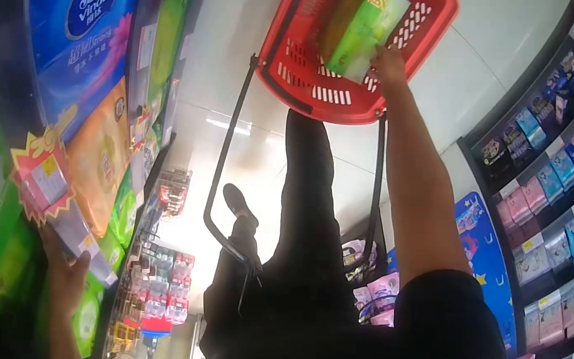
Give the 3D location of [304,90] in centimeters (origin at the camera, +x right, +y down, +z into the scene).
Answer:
(4.6, -22.1, 61.7)

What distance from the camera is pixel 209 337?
500 millimetres

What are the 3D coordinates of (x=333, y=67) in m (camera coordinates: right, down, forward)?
(0.117, -0.271, 0.579)

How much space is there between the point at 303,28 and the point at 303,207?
552 mm

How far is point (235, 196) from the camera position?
48.21 inches

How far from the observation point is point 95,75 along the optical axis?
0.281m

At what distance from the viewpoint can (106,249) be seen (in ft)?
1.922

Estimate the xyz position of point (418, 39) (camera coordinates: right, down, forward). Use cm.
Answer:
(29.6, -30.7, 45.4)

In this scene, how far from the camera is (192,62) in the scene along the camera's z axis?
0.873 metres

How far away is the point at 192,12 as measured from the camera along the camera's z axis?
1.931 ft

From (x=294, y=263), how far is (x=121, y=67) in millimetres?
525

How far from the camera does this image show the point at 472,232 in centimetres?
85.2

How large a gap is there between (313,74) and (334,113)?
160mm

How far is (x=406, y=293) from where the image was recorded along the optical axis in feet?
0.746

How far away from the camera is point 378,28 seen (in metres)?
0.491

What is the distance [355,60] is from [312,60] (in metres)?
0.199
